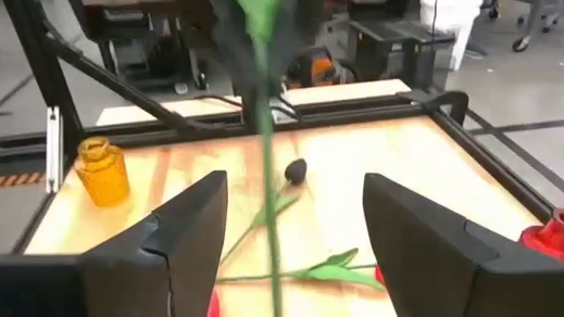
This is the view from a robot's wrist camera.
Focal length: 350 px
Sweeping a sheet leftward across the whole view, which ends up covered last: the green leaf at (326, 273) or the red vase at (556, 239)?
1) the green leaf
2) the red vase
1
If a crop box centered on the green leaf were slid until it was centered on the red vase, would it slide right or left?
1) right
2) left
1
